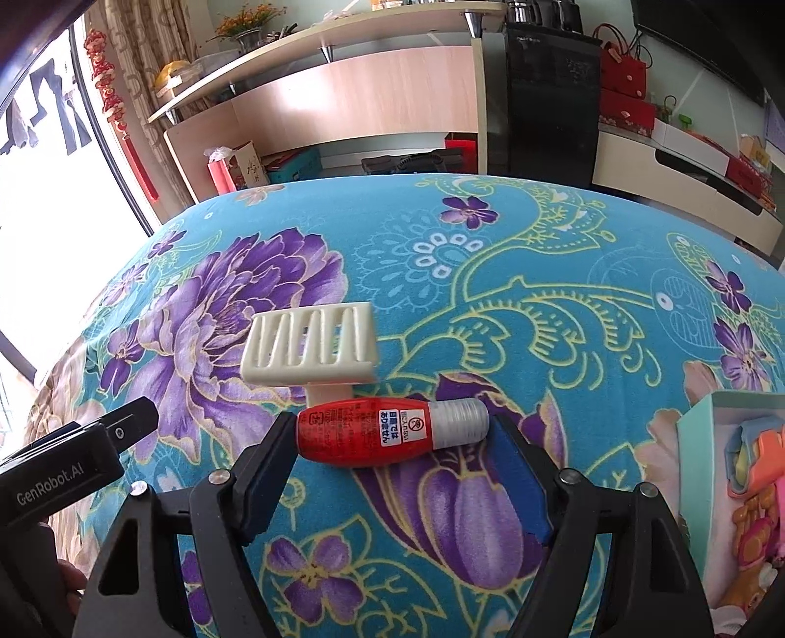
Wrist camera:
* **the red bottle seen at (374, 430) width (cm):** 2.5
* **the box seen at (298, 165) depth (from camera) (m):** 1.284
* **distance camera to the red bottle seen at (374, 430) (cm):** 10.6
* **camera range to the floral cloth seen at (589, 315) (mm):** 142
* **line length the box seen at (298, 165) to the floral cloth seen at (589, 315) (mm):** 1538
